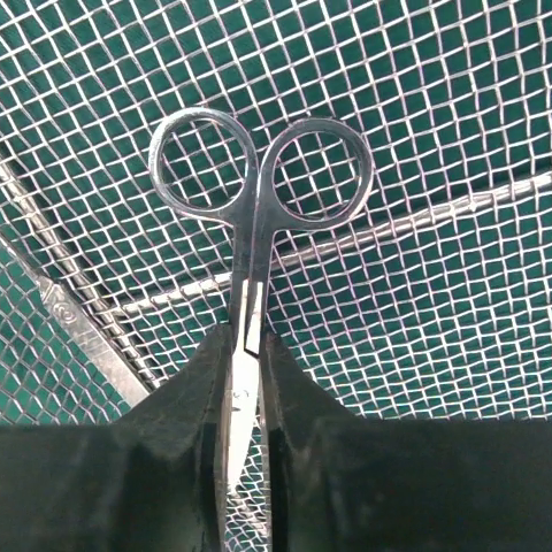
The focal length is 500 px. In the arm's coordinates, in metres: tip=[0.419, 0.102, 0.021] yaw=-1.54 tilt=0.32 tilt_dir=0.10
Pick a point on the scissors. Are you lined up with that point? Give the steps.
Scissors: at (255, 213)
Going straight down, the gripper lands at: (245, 334)
Error right in the image ≈ 0.004 m
Error up in the image ≈ 0.045 m
Image right, in the arm's axes = (cos(yaw), sin(yaw)) = (cos(-1.54), sin(-1.54)) = (0.031, -1.000)
Image up, in the arm's axes = (-sin(yaw), cos(yaw)) = (1.000, 0.031)
Move = error right × image right + error up × image up = 0.004 × (0.031, -1.000) + 0.045 × (1.000, 0.031) = (0.045, -0.003) m
New position = tip + move = (0.419, 0.102) + (0.045, -0.003) = (0.464, 0.099) m
Distance to move = √(0.045² + (-0.003)²) = 0.045 m
Lined up (within 0.02 m)? 0.045 ≥ 0.02, so no
